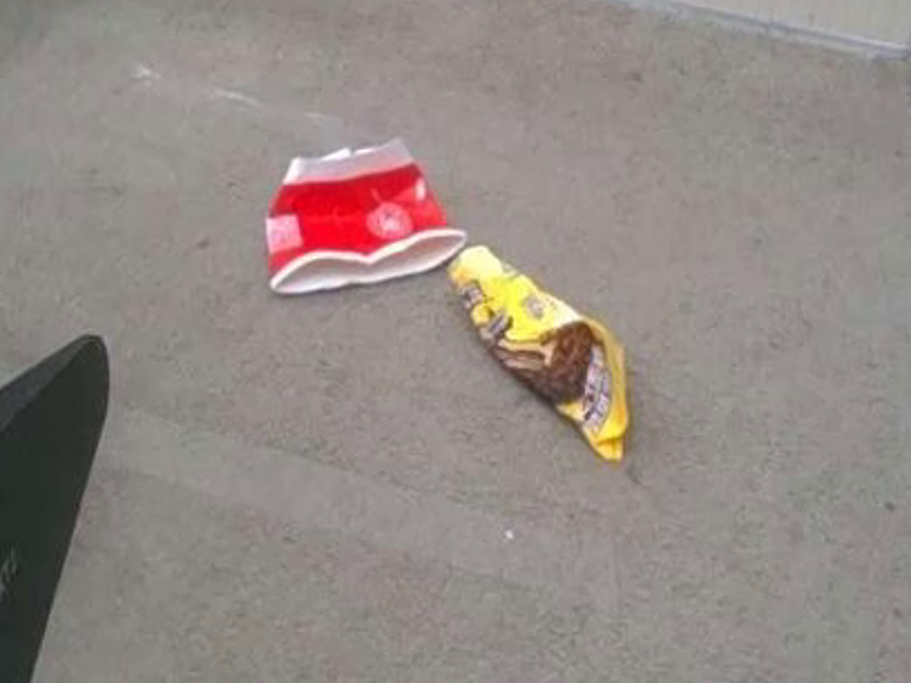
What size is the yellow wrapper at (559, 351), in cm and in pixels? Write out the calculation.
Actual size ~ 18.8 cm
Endpoints: (458, 258), (629, 416)
Size in pixels = sqrt((629 - 458)**2 + (416 - 258)**2) = 233 px
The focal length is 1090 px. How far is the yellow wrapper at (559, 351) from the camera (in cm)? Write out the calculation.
Depth = focal length * actual size / size in pixels = 1090 * 18.8 / 233 = 87.9 cm
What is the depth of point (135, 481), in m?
0.726
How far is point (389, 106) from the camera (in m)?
1.136
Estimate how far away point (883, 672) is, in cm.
65.8
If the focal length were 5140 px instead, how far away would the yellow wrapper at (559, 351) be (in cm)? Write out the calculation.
Depth = focal length * actual size / size in pixels = 5140 * 18.8 / 233 = 414.7 cm
